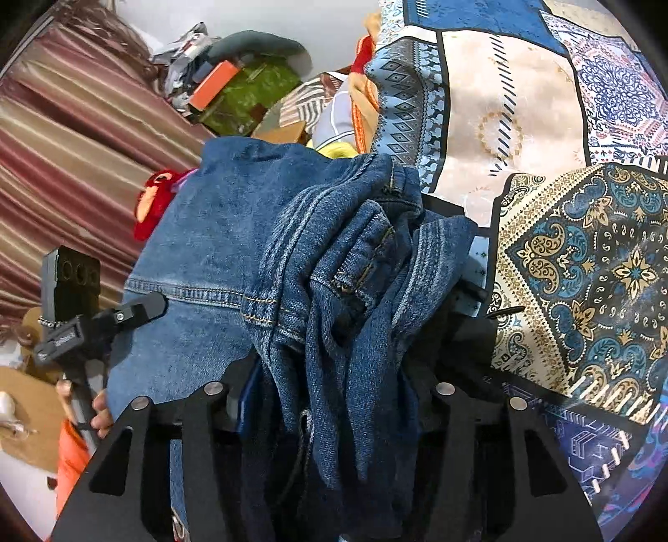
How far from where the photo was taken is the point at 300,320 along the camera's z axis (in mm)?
78

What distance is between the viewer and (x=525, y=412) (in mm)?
50

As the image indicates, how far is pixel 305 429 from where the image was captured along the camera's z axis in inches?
3.03

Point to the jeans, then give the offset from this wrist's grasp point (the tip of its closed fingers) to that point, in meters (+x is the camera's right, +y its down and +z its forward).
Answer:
(342, 267), offset (0.004, -0.039, -0.047)

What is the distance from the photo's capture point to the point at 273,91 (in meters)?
1.032

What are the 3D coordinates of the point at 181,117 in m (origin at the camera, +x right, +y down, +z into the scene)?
(-0.820, -0.905, 1.090)

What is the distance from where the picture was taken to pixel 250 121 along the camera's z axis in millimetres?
1047

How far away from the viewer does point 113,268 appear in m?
1.031

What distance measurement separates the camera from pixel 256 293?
7.9 cm

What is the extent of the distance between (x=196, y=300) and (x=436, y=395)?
11.2 centimetres

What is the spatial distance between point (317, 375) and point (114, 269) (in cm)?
148.7

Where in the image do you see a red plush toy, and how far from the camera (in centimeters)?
[155,200], 73.8 centimeters

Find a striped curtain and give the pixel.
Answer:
(84, 146)

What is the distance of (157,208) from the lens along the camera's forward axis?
75.4 centimetres

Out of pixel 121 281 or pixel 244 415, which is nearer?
pixel 244 415

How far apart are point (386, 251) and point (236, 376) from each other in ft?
0.217

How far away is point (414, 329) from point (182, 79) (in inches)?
61.88

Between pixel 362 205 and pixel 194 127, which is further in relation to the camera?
pixel 194 127

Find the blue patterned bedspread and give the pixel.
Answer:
(564, 250)

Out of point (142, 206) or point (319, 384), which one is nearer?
point (319, 384)

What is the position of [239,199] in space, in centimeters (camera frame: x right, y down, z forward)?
(-4.9, -4.3, 13.5)
